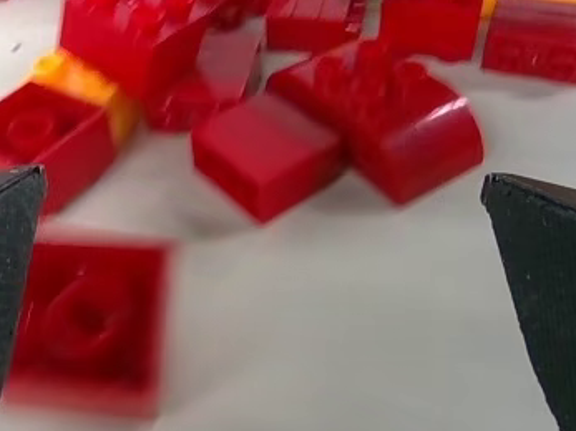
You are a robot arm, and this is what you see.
How far away does the spot at <535, 292> sit from the point where this was shot (m)? Tell me briefly.
Looks like 0.095 m.

the depth at the spot at <279, 219> (m)? Tell me briefly.
0.183 m.

Compute the depth of the spot at <143, 426> in camera coordinates. Measure in m. Tell me briefly.
0.135 m, roughly.

Is the spot at <206, 92> less than 0.1 m away from where the picture was taken? (yes/no)
No.

